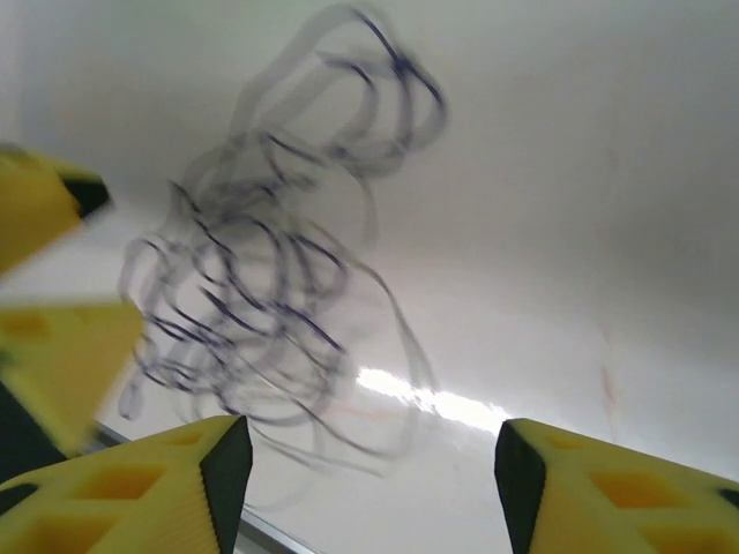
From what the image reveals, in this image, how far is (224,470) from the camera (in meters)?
0.08

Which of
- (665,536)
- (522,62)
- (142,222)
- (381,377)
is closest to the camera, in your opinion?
(665,536)

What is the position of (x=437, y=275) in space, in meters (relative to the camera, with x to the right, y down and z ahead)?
(0.027, -0.001, 0.178)

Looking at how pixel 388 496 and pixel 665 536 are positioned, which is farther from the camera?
pixel 388 496

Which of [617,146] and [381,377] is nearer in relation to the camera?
[617,146]

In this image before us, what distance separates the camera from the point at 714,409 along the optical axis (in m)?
0.14

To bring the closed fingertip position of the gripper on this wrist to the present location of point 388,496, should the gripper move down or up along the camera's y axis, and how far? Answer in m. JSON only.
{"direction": "down", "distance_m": 0.062}

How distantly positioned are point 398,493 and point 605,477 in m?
0.14

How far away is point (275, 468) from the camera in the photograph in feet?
0.76

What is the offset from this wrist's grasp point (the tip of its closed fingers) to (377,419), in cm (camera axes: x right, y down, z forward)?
(0.3, 2.8, 10.3)

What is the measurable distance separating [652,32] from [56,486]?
0.597ft

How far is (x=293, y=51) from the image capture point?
206mm

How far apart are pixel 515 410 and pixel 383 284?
0.231 feet

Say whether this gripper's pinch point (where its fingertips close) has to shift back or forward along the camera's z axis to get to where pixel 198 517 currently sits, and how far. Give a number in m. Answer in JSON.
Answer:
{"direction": "back", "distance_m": 0.024}

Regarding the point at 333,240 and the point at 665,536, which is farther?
the point at 333,240

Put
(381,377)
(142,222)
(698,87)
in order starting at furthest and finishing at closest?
1. (142,222)
2. (381,377)
3. (698,87)

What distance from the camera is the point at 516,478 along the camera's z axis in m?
0.08

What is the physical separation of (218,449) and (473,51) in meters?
0.15

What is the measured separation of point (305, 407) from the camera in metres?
0.22

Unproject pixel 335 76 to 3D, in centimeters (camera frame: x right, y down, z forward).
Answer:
(-1.4, -8.7, 19.6)

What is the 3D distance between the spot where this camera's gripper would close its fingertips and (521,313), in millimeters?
89

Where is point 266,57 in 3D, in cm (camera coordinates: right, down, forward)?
(-4.8, -10.5, 21.5)

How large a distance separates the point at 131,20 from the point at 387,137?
19.5 centimetres

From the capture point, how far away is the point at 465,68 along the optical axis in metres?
0.17

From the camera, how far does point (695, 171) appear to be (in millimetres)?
133

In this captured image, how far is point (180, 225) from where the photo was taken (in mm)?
256

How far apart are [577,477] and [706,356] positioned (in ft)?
0.32
